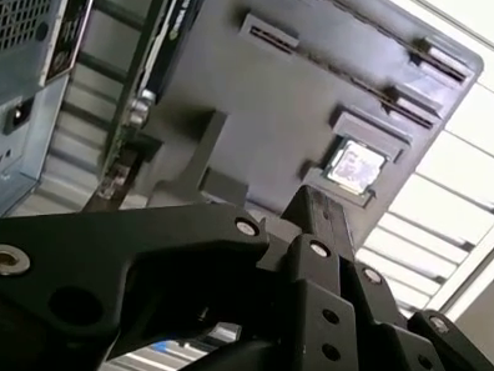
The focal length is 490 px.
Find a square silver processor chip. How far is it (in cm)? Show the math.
Pixel: (354, 169)
Edge pixels: (335, 155), (376, 179)
Size in pixels = √((376 − 335)² + (179 − 155)²) = 48 px
Actual size ≈ 3.6 cm
Depth = focal length × actual size ÷ size in pixels = 490 × 3.6 ÷ 48 = 36.8 cm
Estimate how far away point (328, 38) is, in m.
0.324
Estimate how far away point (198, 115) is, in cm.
35.3
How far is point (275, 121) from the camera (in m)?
0.355
